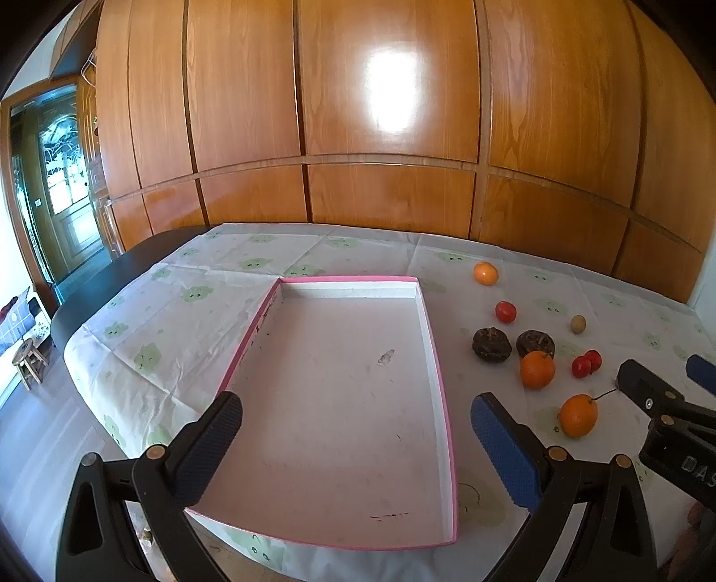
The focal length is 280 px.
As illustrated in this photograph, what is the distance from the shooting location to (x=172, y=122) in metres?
0.55

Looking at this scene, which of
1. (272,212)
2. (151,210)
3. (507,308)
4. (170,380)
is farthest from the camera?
(151,210)

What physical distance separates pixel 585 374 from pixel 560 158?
42.1 centimetres

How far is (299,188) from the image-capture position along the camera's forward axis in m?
0.60

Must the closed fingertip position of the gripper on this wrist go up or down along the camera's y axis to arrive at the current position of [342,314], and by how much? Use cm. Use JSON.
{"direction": "up", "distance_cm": 3.2}

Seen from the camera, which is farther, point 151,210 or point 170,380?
point 151,210

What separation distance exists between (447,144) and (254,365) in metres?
0.51

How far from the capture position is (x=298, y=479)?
17.8 cm

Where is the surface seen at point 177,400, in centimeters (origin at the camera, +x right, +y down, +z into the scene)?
(-18.6, 9.3, 23.2)

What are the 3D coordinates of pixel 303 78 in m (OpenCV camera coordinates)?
(-0.114, -0.505, 0.426)

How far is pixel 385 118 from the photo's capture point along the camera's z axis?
446 mm

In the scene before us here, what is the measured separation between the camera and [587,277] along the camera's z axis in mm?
417

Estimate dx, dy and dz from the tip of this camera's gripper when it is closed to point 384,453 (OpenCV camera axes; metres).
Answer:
(0.022, 0.076, 0.064)

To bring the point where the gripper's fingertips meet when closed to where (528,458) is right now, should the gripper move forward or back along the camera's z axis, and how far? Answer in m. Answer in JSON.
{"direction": "back", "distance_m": 0.069}

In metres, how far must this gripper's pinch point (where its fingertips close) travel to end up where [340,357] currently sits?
0.15

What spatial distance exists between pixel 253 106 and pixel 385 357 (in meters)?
0.64

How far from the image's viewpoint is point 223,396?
0.312 feet

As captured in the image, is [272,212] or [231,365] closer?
[231,365]

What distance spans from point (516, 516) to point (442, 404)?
0.382 ft

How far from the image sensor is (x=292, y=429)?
0.700 ft

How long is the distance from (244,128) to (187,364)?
583 millimetres

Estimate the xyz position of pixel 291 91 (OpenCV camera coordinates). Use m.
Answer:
(-0.143, -0.489, 0.450)

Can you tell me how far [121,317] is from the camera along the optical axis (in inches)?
14.21

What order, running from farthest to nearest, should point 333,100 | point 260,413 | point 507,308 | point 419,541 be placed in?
point 333,100, point 507,308, point 260,413, point 419,541

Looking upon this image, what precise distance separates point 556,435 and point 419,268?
0.32m

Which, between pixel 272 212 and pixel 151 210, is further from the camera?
pixel 151 210

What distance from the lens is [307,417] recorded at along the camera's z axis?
224 mm
